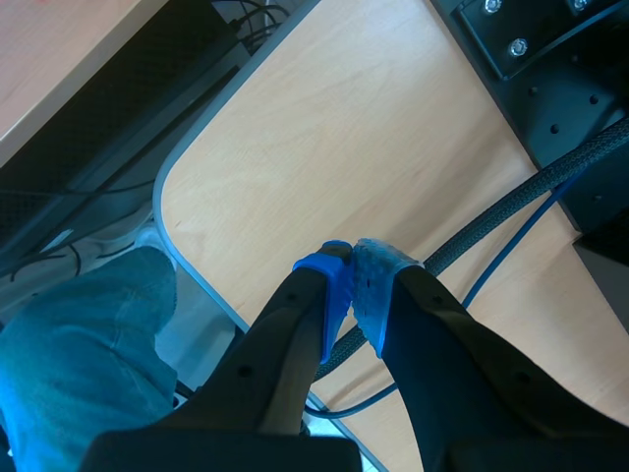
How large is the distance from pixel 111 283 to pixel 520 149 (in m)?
0.72

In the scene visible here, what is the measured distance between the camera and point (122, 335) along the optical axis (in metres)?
0.65

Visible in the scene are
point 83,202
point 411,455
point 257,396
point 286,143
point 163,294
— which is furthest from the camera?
point 163,294

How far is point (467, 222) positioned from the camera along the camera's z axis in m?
0.28

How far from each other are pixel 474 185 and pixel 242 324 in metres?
0.20

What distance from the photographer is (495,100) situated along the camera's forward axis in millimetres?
255

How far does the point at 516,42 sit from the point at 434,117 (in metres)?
0.06

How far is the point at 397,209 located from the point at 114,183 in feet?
1.31

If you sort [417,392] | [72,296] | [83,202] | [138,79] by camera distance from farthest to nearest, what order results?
[72,296], [83,202], [138,79], [417,392]

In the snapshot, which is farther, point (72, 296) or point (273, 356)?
point (72, 296)

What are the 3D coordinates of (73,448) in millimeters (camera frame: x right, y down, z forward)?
(-334, 280, 521)

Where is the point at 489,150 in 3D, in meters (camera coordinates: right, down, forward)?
(0.119, -0.064, 0.266)

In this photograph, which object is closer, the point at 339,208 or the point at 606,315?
the point at 339,208

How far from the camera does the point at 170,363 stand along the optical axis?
1.10m

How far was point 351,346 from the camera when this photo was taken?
27.7 centimetres

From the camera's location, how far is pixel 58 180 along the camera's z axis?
42.1cm

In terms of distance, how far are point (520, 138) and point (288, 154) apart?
6.26 inches

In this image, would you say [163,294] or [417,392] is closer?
[417,392]

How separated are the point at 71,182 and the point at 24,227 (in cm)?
8.8

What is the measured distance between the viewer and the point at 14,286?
86.7 centimetres

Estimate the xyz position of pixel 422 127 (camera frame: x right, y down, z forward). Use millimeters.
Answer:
(71, -79, 261)

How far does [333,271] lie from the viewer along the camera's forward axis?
0.11 m

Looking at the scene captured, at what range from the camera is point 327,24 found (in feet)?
0.79
